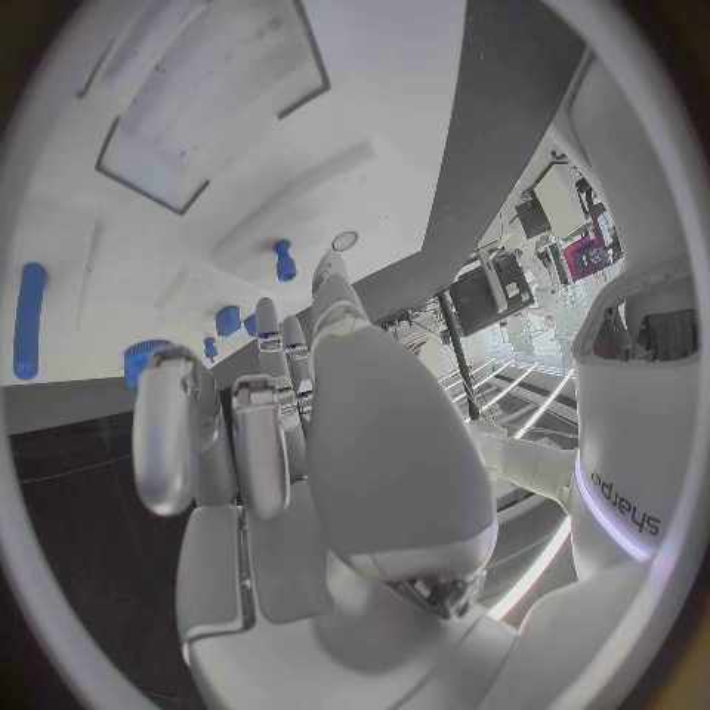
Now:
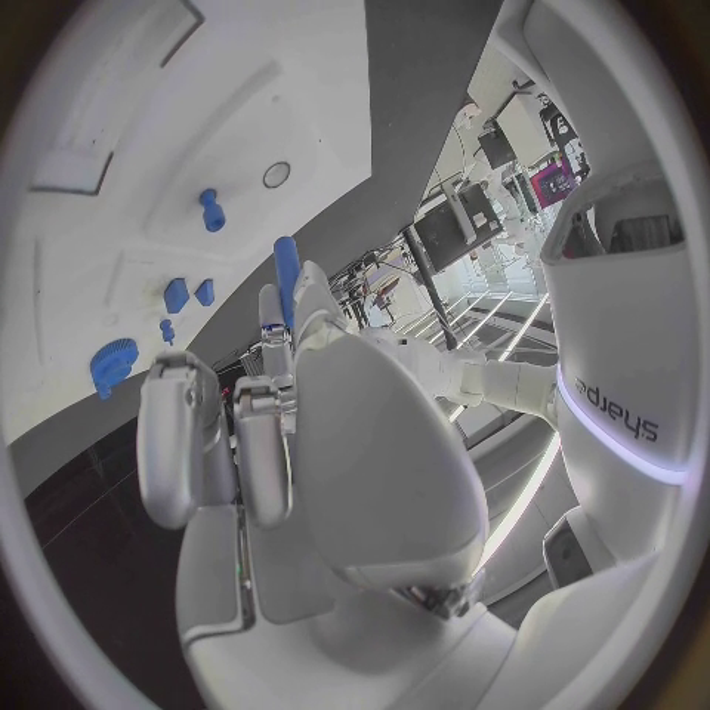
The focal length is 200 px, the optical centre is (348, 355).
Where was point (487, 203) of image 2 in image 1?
[520, 272]
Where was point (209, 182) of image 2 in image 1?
[285, 233]
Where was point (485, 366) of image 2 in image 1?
[506, 442]
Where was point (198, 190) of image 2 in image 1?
[275, 237]
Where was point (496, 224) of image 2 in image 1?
[527, 295]
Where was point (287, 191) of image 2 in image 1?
[349, 255]
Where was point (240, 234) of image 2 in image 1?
[299, 282]
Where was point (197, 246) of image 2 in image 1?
[260, 284]
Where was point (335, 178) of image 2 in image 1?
[391, 248]
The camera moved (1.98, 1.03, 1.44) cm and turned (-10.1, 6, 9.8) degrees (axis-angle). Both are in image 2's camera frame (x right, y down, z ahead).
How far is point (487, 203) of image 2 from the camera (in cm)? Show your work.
Same point in image 1: (520, 272)
Lens distortion: too large to triangulate
Depth ≈ 100.2 cm
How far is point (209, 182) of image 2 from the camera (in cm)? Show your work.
Same point in image 1: (285, 233)
Lens distortion: too large to triangulate
Depth ≈ 8.5 cm
